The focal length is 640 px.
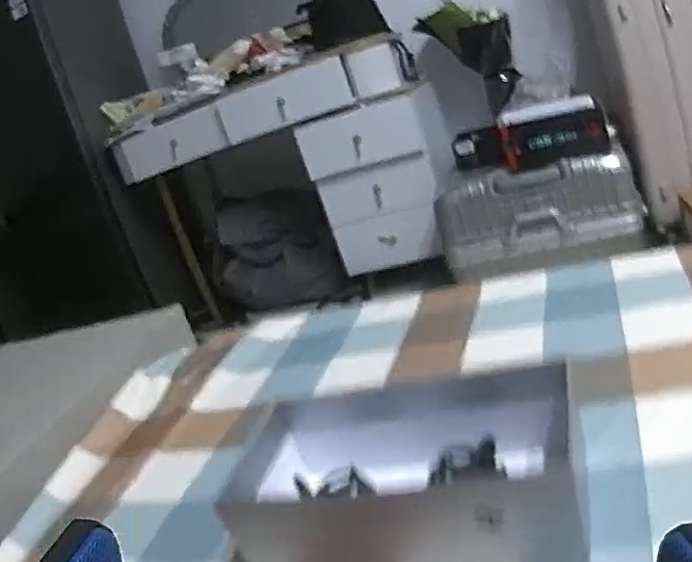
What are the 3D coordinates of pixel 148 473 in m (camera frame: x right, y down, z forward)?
(-0.164, 0.154, 0.492)

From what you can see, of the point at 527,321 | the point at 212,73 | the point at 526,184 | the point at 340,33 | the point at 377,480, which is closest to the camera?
the point at 377,480

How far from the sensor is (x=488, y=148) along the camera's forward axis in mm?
1514

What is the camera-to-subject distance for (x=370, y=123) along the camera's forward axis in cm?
167.9

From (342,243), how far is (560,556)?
5.311ft

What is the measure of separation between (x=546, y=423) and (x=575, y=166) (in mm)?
1117

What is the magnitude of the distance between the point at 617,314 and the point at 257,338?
36.7cm

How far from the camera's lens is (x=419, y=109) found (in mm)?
1702

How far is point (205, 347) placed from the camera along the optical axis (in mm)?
692

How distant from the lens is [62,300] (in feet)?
7.307

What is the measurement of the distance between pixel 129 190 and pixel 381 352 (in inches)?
67.72

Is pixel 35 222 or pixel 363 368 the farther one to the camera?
pixel 35 222

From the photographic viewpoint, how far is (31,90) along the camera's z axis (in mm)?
1878

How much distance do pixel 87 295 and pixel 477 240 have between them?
4.662ft

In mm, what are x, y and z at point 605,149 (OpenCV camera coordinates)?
(570, -303, 1325)

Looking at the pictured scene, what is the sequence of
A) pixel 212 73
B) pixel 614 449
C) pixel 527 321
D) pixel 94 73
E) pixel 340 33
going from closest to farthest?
pixel 614 449
pixel 527 321
pixel 340 33
pixel 212 73
pixel 94 73

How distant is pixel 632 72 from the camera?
1.386m

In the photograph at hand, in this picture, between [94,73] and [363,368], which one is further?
[94,73]

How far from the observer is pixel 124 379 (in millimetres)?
636

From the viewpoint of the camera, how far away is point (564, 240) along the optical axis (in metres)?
1.400

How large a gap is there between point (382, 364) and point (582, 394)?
0.613 ft

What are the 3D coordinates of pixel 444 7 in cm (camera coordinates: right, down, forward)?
(26.2, -77.1, 167.0)
